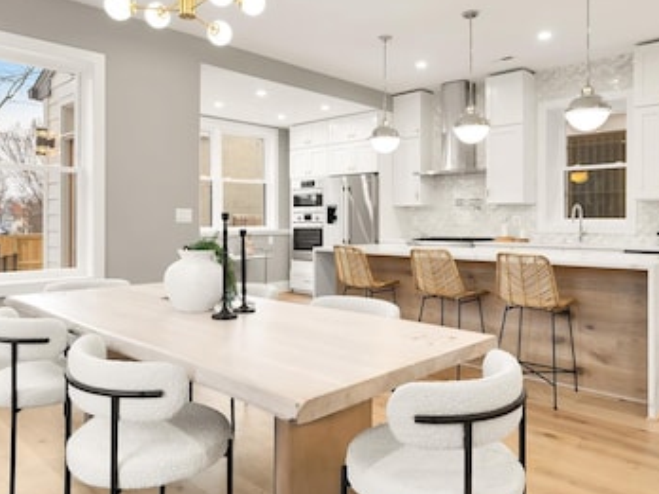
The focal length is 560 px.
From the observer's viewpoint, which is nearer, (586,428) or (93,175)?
(586,428)

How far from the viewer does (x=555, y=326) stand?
3653 millimetres

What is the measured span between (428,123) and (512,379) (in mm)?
5855

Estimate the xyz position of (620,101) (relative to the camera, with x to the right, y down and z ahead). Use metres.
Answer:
(2.94, -1.48, 5.62)

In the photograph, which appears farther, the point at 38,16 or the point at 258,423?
the point at 38,16

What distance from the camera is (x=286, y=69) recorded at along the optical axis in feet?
18.8

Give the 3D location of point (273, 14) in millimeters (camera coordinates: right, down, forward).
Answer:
(-444, -1852, 4353)

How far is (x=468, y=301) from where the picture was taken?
4.09 metres

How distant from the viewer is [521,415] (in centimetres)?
146

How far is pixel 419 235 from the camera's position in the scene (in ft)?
24.1

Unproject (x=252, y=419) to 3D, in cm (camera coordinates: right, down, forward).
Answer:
(-43, 97, 318)

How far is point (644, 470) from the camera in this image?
8.42 ft

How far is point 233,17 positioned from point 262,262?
4085mm

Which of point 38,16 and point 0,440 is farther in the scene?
point 38,16

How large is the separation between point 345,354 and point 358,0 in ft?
10.7

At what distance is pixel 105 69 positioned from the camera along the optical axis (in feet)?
13.8

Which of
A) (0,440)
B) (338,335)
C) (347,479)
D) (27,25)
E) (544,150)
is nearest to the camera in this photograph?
(347,479)

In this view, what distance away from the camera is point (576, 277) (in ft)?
11.6

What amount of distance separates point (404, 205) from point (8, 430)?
5094 millimetres

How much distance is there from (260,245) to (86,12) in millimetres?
4344

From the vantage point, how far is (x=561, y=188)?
6151 mm

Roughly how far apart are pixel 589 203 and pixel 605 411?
10.5 ft

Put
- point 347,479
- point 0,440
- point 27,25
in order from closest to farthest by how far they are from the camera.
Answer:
point 347,479, point 0,440, point 27,25
